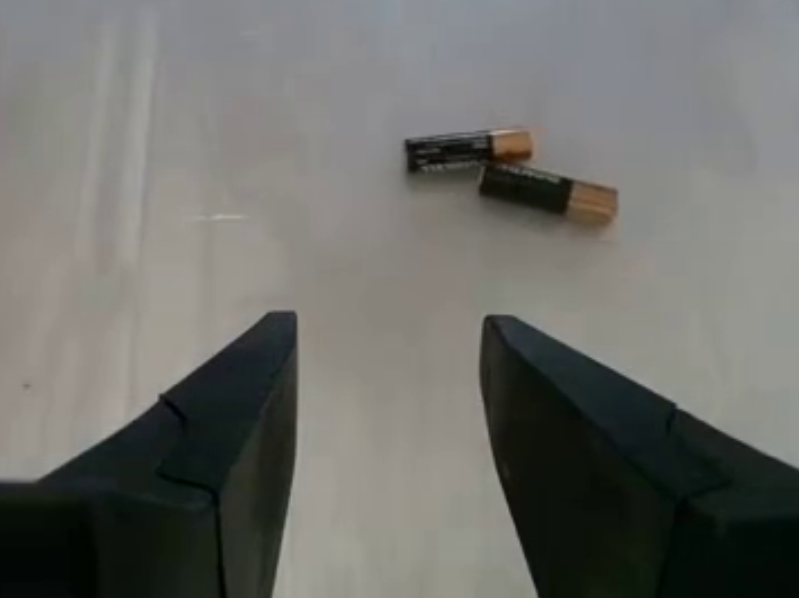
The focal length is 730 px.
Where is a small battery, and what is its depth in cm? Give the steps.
Pixel: (442, 153)
Edges: (406, 156), (533, 143)
Size in the image = sqrt((533 - 406)^2 + (156 - 143)^2) = 128 px
Physical size ≈ 4.8 cm
Depth = focal length * physical size / size in the image = 730 * 4.8 / 128 = 27.4 cm
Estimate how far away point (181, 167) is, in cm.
29.9
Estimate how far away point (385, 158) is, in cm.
29.4
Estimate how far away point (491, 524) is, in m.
0.218
